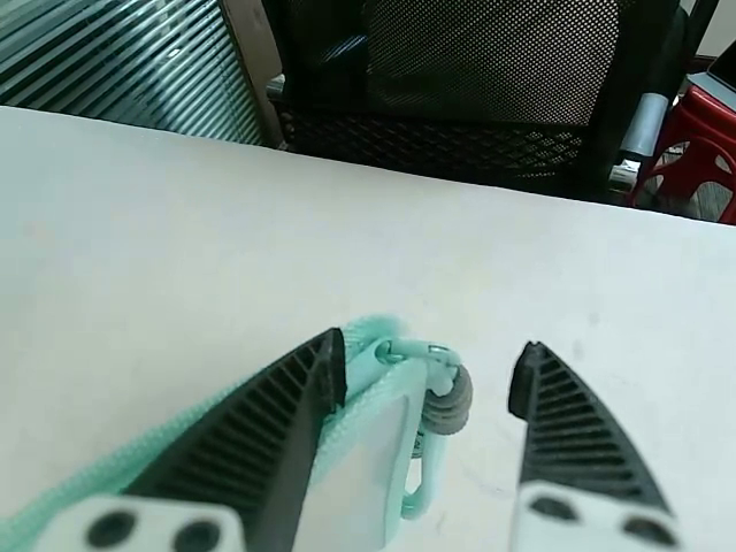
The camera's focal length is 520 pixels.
**How far is the spot at [70, 411] from where the picture was taken?**
Approx. 30.2 cm

**If I'm looking through this camera, how far away is the spot at [482, 312]?**
Approx. 32.9 cm

**I want to know how far the spot at [618, 354] is from the camera.**
Approx. 31.3 cm

**How far from the camera would you say the spot at [623, 340] is?**
Approx. 31.7 cm

**How far is the spot at [109, 315] away from the spot at [529, 265]?**
Approx. 27.5 cm

